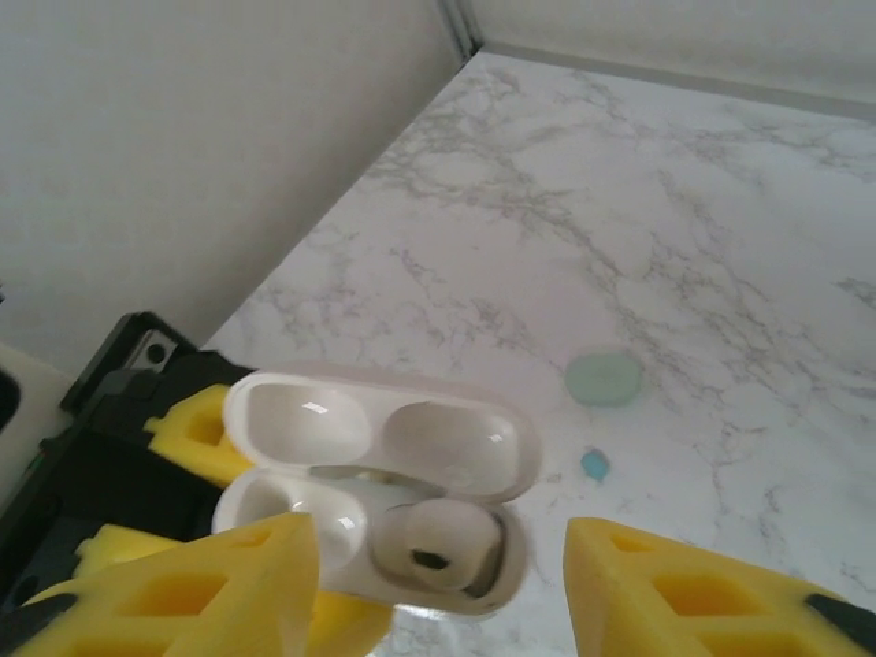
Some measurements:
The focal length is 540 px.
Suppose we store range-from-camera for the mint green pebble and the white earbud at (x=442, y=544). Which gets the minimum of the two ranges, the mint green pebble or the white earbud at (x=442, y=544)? the white earbud
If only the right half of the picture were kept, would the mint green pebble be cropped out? no
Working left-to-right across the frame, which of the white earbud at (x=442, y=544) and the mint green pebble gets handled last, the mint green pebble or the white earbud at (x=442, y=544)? the mint green pebble
